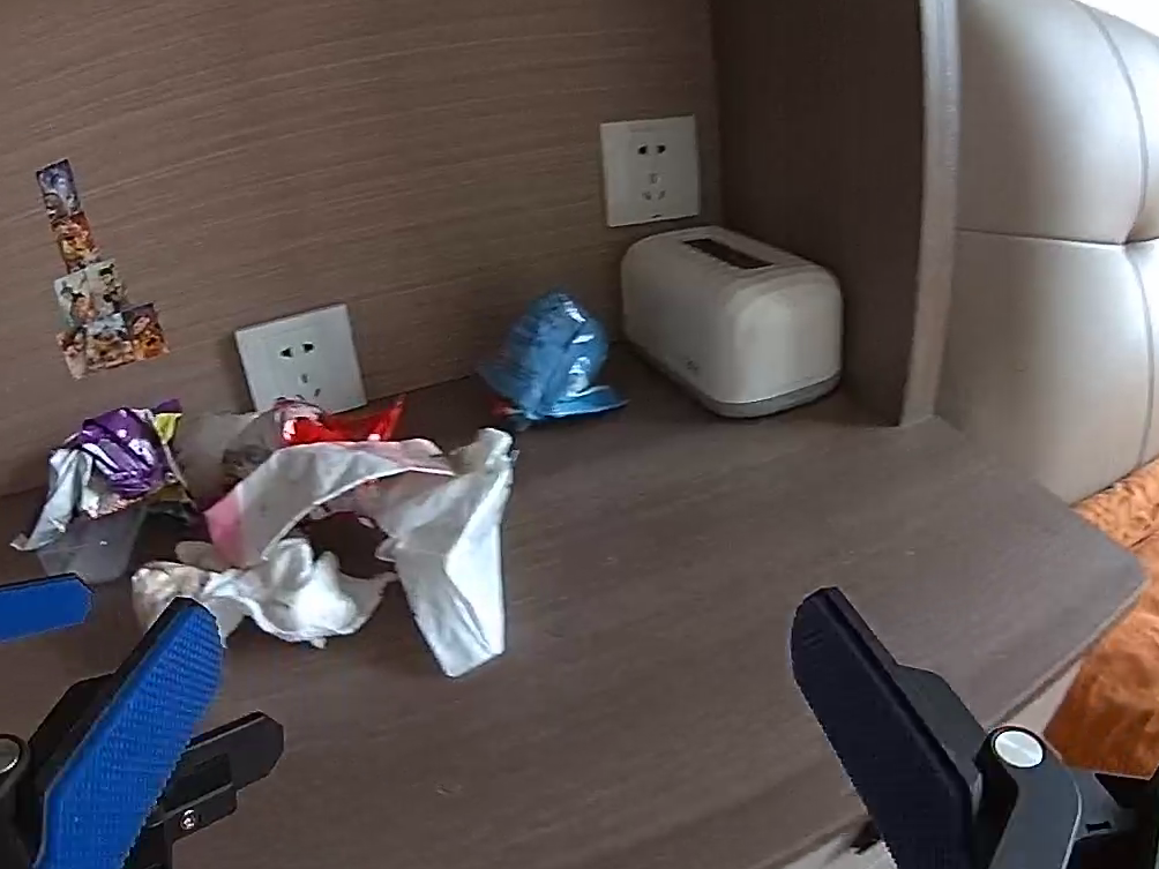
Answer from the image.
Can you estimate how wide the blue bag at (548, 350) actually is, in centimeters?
8.9
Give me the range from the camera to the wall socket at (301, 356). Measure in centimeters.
52.2
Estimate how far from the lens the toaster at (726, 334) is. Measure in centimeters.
43.9
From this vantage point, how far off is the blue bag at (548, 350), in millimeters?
463
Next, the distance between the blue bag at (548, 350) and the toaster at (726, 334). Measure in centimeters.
11.6
